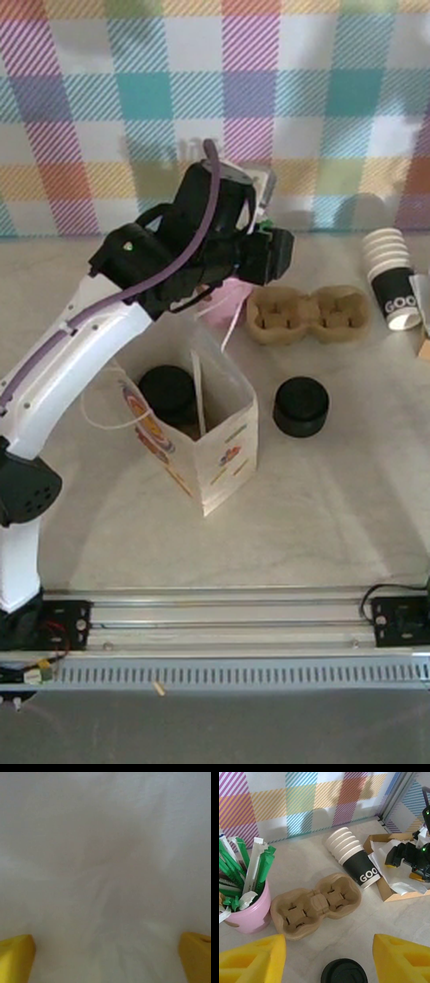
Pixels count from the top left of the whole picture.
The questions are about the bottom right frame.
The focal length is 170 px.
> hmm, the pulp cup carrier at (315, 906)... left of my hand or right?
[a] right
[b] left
b
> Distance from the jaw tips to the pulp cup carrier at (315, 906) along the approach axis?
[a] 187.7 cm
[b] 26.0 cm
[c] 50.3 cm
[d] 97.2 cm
b
